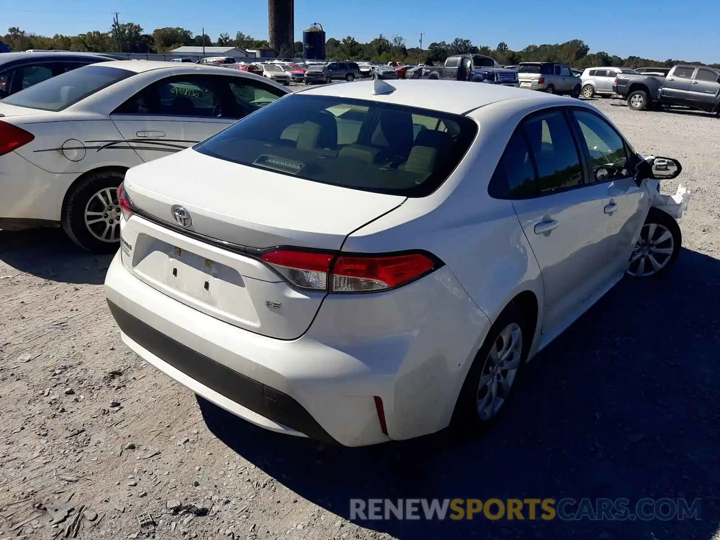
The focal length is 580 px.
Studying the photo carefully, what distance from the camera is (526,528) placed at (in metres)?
2.45

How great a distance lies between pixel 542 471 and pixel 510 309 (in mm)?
786

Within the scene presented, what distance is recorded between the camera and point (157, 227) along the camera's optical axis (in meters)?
2.55

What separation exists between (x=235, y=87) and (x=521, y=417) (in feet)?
14.6

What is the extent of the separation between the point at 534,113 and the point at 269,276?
188 cm

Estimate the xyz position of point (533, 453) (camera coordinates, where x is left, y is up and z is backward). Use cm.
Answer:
(-86, -91, -289)

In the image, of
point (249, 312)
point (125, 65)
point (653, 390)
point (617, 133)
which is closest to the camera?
point (249, 312)

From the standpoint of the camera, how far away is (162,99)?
5.43m

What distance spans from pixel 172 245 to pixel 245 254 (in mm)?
483

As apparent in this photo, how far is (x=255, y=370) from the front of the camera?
219 centimetres

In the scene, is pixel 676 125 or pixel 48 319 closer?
pixel 48 319

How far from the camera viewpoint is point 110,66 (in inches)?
223

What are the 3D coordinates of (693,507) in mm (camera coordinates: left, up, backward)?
(-1486, -1059, -2596)

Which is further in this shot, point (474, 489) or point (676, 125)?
point (676, 125)

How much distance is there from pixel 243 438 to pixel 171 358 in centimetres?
63

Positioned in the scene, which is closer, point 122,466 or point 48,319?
point 122,466

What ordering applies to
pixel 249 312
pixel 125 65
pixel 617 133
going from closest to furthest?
pixel 249 312 → pixel 617 133 → pixel 125 65

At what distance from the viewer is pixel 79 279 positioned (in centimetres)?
465

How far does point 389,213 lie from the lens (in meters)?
2.25

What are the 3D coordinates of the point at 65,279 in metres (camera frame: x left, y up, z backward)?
(2.35, -0.07, -4.64)

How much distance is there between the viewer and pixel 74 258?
5043 millimetres

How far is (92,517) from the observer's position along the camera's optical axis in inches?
93.5

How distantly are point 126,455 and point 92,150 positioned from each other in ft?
10.0
